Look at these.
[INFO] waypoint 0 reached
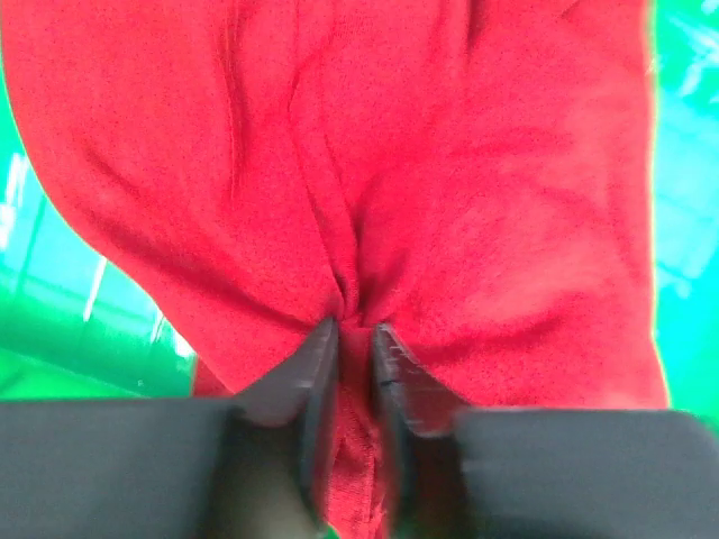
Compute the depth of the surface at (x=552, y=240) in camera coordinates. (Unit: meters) Roughly 0.148 m.
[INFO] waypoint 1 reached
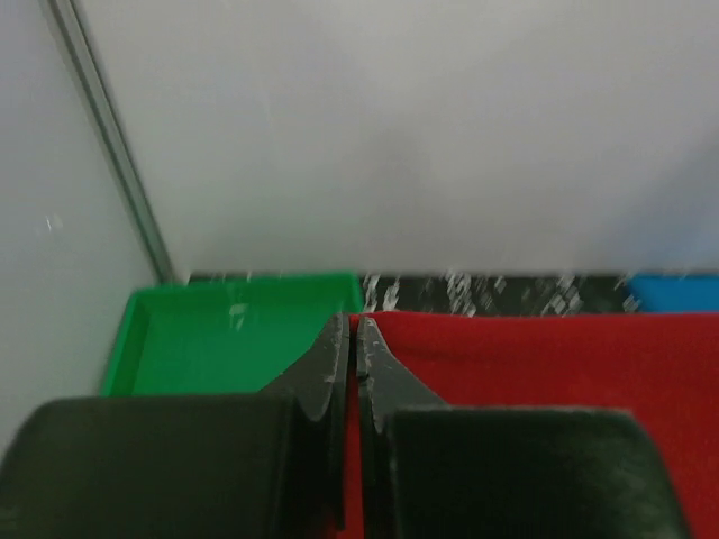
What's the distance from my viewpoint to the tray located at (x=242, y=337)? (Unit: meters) Roughly 0.727 m.
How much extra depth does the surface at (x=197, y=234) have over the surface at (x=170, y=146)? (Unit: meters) Roughly 0.120 m.
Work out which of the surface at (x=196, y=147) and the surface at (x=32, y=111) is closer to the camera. The surface at (x=32, y=111).
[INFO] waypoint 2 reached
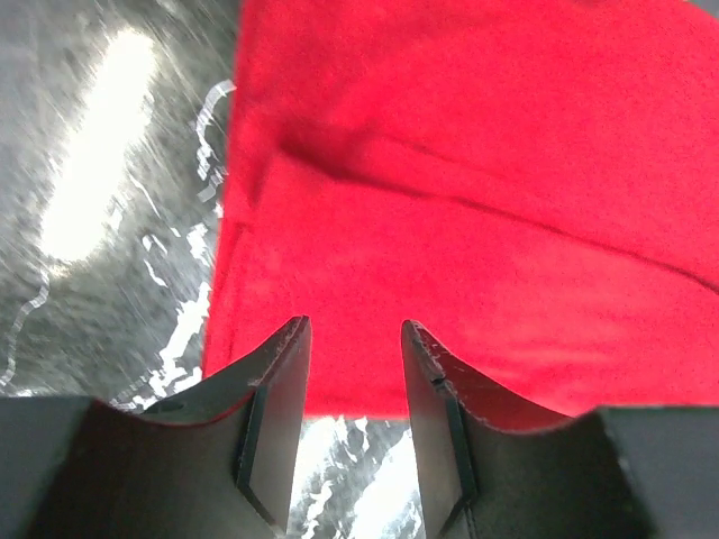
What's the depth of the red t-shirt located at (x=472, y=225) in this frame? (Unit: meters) Roughly 0.214 m.
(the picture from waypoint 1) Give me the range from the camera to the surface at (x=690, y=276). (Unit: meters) Roughly 0.859 m.
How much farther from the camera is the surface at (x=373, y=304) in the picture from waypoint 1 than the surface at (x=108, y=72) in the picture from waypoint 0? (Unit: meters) 0.658 m.
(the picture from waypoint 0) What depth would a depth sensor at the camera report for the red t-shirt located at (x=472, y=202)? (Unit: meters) Roughly 0.144 m.
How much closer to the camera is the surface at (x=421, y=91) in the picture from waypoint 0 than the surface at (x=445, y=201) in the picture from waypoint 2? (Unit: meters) 0.059 m.
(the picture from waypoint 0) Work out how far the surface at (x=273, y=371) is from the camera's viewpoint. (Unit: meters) Roughly 0.097 m.
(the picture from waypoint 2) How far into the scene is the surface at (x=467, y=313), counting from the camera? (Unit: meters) Roughly 0.242 m.
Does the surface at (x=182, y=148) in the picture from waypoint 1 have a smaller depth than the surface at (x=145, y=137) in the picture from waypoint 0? Nope.
